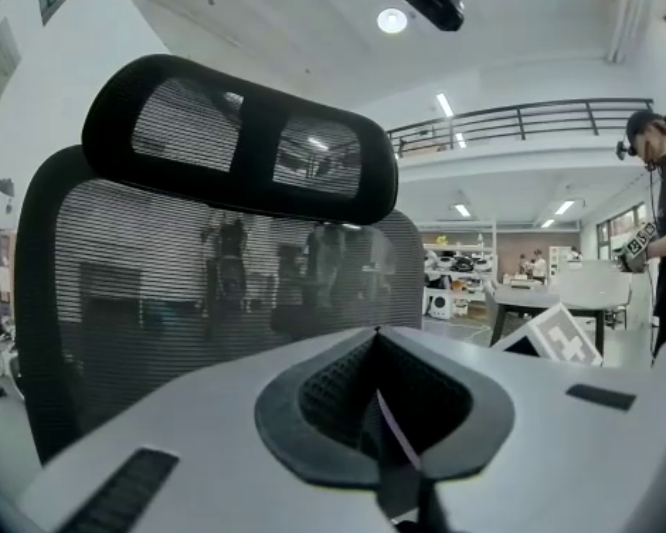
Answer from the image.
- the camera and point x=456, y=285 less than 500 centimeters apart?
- yep
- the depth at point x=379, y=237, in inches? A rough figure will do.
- 12 inches
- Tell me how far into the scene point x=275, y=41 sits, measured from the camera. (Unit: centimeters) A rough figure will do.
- 364 centimeters
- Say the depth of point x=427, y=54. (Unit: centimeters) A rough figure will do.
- 300 centimeters
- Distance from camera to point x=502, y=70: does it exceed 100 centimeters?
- yep
